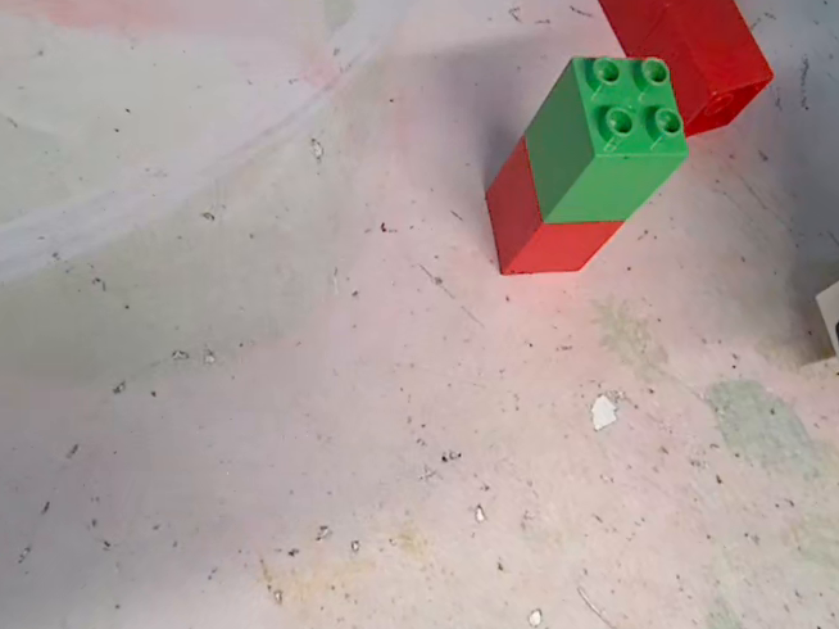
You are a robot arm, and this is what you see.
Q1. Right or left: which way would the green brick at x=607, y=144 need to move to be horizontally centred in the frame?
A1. Left

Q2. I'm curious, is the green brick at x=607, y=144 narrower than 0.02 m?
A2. No

